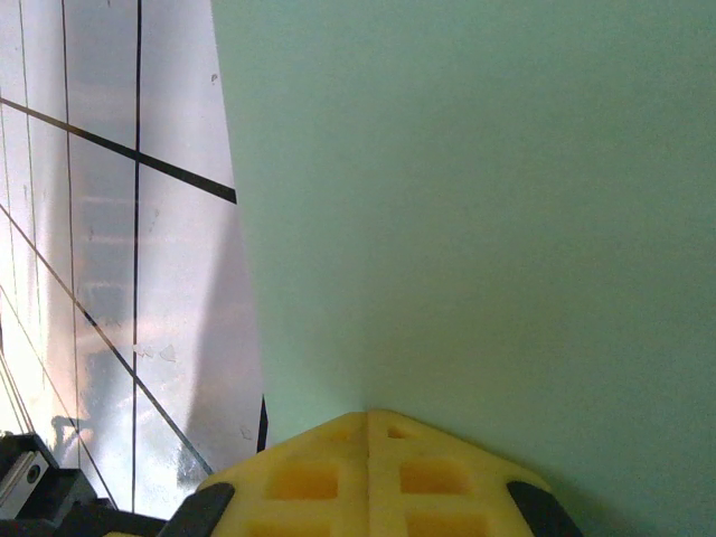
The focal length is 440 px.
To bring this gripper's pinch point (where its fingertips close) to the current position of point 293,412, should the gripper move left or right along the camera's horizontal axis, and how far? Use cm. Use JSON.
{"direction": "left", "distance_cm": 1.9}

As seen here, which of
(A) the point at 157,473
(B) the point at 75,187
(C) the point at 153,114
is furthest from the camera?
(B) the point at 75,187

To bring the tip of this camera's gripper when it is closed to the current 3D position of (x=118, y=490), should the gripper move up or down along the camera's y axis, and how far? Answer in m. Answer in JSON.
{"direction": "down", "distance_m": 0.087}

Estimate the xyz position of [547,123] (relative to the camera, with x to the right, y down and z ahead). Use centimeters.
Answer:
(2.7, -2.1, 6.3)

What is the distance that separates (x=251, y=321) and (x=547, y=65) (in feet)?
0.32

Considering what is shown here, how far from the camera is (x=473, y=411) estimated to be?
0.08 metres

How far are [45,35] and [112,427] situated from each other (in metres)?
0.22

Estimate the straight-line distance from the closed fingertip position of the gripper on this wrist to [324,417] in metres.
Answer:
0.02

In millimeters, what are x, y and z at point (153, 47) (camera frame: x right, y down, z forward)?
(-71, -79, 153)

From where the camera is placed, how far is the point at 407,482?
7.1cm

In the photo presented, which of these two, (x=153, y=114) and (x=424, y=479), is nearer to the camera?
(x=424, y=479)

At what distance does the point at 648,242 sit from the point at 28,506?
0.20m

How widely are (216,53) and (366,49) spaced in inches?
2.44

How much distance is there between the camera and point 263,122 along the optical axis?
0.356 ft

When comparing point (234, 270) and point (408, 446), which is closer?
point (408, 446)

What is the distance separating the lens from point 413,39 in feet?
0.25

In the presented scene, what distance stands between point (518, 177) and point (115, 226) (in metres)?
0.19

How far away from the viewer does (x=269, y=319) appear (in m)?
0.12

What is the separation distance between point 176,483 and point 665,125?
0.20 meters

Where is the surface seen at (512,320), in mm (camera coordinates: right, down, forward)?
(25, 8, 71)

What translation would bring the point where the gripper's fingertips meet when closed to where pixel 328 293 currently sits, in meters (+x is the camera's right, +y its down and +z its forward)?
(-0.009, -0.030, 0.008)

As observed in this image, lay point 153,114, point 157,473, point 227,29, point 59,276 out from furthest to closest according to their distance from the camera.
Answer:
point 59,276, point 157,473, point 153,114, point 227,29

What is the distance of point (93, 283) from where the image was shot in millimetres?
235

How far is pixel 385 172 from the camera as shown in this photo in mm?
85

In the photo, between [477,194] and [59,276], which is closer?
[477,194]

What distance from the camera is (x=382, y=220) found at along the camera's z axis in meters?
0.09

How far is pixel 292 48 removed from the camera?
97mm
